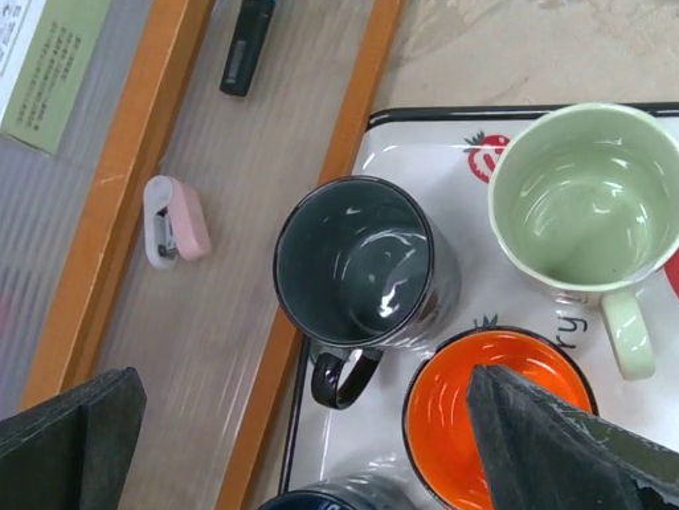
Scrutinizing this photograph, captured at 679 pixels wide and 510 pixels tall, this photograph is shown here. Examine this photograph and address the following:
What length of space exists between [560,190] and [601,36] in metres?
0.105

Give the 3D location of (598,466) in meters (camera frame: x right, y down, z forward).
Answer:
(0.038, 0.031, 0.081)

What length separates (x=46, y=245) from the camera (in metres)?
0.293

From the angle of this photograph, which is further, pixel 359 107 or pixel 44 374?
pixel 359 107

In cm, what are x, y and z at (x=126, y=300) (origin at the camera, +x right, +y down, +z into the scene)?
(-16.9, 3.6, 44.8)

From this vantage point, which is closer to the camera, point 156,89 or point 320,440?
point 156,89

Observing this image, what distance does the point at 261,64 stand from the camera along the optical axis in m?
0.443

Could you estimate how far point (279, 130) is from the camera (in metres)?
0.426

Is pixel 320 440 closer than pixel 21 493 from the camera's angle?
No

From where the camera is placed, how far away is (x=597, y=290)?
0.246 metres

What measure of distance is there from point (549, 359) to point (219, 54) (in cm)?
34.6

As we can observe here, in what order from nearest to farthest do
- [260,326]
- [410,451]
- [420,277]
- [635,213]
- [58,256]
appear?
[410,451] < [58,256] < [635,213] < [420,277] < [260,326]

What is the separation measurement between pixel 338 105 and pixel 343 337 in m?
0.180

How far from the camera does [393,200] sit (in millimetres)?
306

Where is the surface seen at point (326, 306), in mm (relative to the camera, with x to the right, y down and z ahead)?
(-8, 31, 338)

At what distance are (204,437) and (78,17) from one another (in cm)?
27.7

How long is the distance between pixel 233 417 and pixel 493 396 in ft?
0.980

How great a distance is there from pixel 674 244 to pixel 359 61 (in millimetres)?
237

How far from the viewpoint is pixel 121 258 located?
1.479 feet

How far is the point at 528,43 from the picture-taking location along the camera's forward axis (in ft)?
1.237

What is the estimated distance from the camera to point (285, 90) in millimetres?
431

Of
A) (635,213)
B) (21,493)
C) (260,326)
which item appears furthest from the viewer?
(260,326)

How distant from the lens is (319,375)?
29.8 cm
